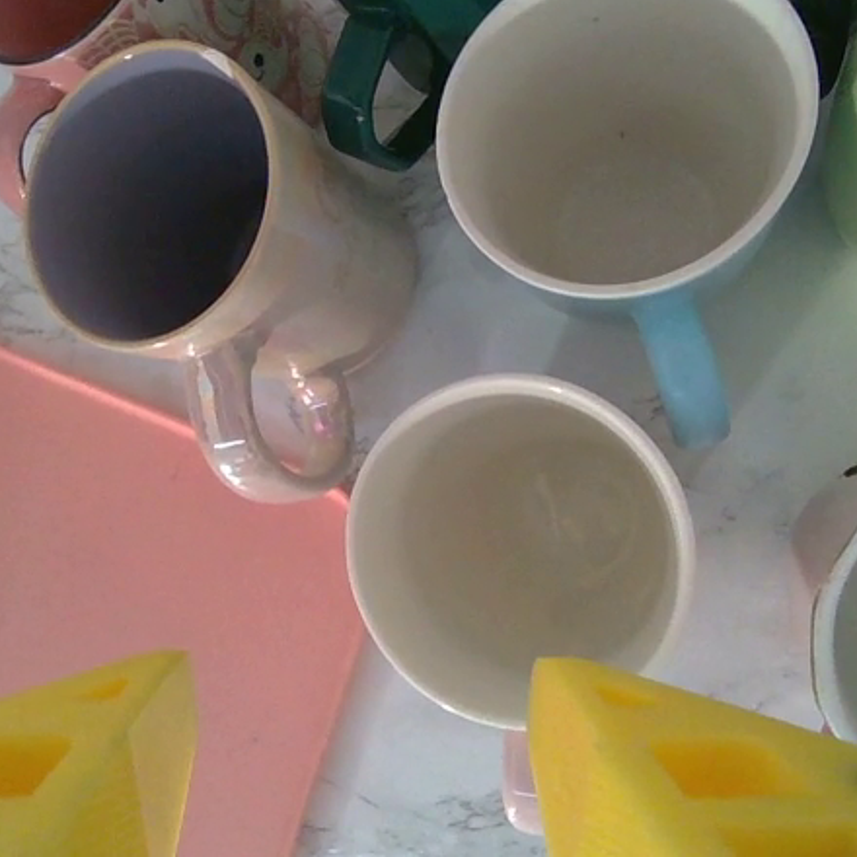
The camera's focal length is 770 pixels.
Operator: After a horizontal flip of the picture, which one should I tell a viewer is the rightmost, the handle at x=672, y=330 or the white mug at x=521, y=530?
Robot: The white mug
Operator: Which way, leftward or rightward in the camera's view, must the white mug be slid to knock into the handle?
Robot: Rightward
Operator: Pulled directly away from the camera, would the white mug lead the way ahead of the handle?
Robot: Yes
